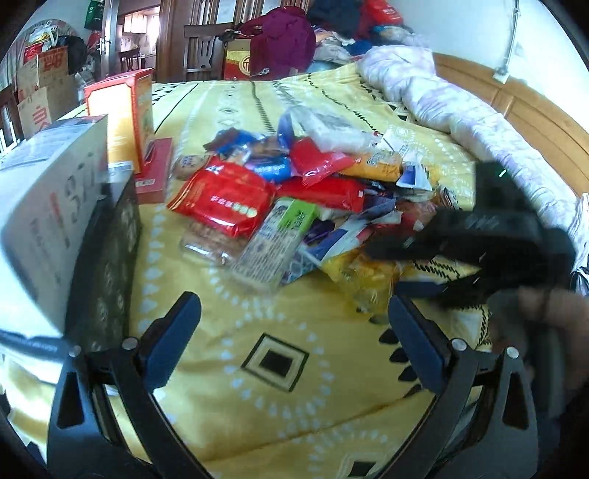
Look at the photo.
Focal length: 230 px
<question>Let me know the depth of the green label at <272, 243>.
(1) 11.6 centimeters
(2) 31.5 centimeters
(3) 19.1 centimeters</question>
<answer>3</answer>
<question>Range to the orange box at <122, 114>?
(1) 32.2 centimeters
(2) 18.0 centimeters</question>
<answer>2</answer>
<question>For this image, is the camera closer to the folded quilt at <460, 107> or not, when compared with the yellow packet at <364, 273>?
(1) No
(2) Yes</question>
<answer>1</answer>
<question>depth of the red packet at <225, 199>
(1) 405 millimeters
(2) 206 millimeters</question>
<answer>2</answer>
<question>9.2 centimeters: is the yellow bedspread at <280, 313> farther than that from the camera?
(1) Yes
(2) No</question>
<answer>1</answer>
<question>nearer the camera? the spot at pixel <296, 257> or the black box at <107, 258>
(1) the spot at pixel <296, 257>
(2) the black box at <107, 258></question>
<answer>2</answer>
